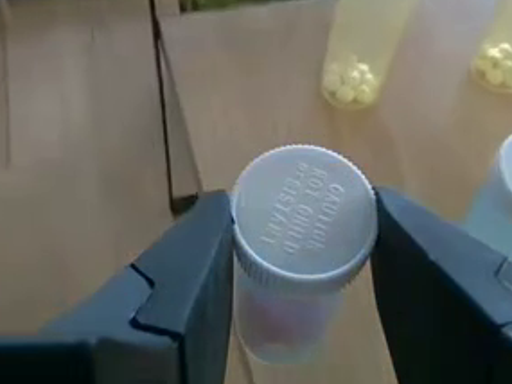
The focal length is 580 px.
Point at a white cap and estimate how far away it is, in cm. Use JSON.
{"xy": [304, 194], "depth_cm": 10.1}
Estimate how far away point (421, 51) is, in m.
0.23
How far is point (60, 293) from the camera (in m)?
0.31
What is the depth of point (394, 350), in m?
0.09
